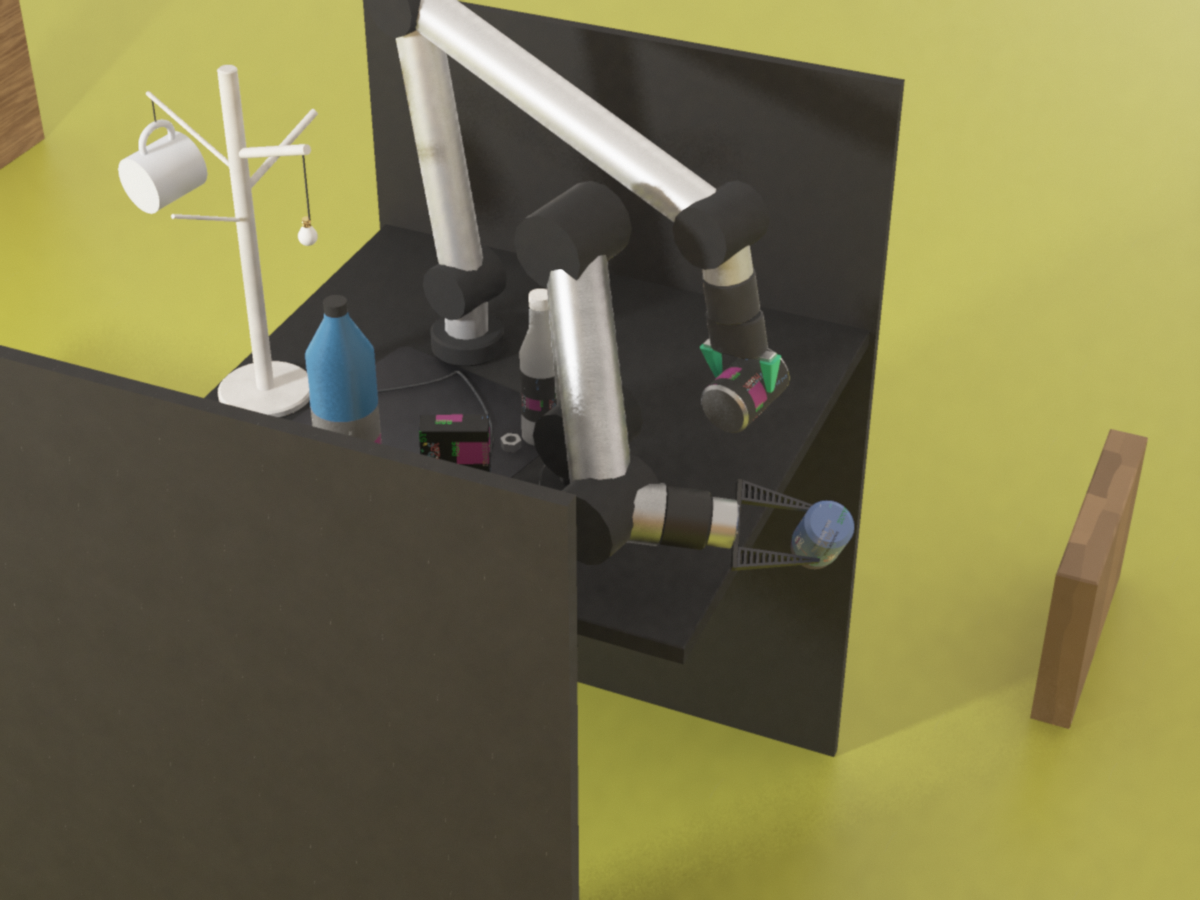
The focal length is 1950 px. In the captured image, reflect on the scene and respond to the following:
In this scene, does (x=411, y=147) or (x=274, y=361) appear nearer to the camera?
(x=274, y=361)

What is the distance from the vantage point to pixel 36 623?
2275 mm

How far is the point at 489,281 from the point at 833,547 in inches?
29.64

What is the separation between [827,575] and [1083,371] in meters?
1.502

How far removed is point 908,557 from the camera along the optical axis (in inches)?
156.48

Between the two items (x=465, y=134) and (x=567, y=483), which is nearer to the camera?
(x=567, y=483)

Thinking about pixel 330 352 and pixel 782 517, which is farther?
pixel 782 517

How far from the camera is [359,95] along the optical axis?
570.8cm

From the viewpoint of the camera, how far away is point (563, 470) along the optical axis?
256.3 cm

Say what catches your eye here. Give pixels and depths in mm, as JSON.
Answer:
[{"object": "bulb", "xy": [307, 233], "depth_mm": 2582}, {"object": "bottle", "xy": [536, 366], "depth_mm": 2656}]

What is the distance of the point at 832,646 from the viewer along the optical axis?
3.367 metres

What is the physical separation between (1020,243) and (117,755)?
10.696 feet

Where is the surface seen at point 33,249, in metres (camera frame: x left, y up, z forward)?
(1.450, 0.513, 4.982)

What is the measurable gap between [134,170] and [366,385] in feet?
1.664

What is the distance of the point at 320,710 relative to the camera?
7.061 feet

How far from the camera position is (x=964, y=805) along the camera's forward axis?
341.7 cm

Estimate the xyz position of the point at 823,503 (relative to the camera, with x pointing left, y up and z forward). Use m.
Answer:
(-0.274, -0.066, 2.386)

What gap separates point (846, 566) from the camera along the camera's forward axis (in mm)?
3256
